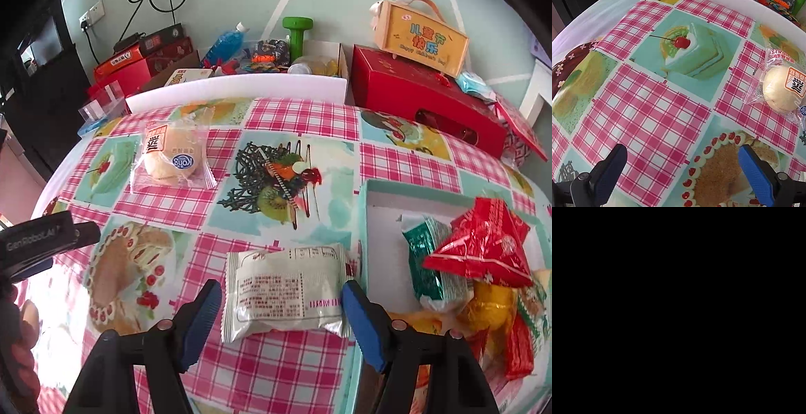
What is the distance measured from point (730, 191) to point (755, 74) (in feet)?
0.47

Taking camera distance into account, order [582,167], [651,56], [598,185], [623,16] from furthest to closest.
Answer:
1. [623,16]
2. [651,56]
3. [582,167]
4. [598,185]

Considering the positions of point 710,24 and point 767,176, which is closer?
point 767,176

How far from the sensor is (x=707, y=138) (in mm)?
146

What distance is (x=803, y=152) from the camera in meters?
0.14

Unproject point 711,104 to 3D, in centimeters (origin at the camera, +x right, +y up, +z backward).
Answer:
(3.6, -0.2, -16.0)

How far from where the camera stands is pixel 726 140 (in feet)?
0.48

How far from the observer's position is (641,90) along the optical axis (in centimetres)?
16.4

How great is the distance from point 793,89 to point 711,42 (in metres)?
0.12

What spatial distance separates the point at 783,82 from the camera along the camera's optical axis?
0.405ft

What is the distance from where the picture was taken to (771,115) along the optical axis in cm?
15.8

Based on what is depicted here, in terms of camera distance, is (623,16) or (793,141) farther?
(623,16)

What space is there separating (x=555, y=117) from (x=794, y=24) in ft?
1.41

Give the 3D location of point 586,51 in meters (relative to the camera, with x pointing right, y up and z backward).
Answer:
(-0.144, 0.081, -0.186)

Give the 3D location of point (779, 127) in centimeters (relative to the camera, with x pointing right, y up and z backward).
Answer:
(12.7, -3.0, -15.3)

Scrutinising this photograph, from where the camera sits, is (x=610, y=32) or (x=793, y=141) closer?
(x=793, y=141)

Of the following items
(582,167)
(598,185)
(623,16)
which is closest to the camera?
(598,185)

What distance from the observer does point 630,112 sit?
0.15 meters

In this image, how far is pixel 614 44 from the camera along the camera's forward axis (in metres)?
0.18

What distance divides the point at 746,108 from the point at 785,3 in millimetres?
413

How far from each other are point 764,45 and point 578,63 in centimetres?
28.5

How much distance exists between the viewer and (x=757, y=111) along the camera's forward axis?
0.16 meters

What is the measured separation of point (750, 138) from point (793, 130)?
75 millimetres
